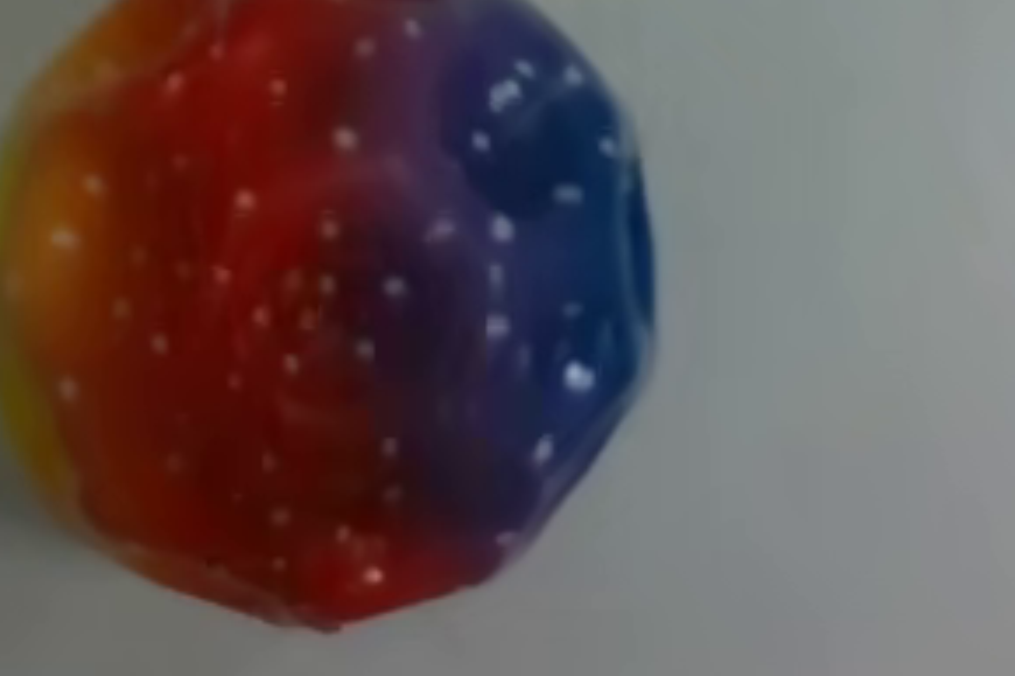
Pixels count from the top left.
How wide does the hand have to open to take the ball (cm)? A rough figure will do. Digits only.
6

